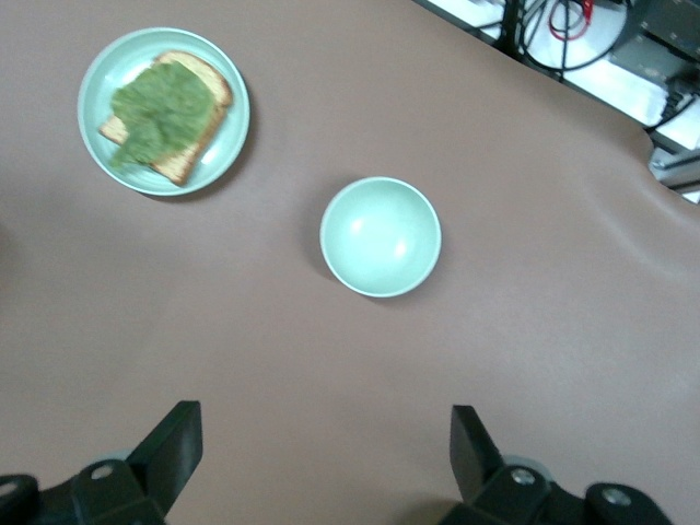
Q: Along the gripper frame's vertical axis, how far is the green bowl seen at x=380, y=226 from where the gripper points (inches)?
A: up: 3.1
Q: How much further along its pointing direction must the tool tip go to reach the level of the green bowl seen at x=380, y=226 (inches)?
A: 14.5
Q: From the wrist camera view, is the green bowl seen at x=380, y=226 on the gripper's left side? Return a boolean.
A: False
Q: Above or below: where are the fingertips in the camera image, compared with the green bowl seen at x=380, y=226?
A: Below
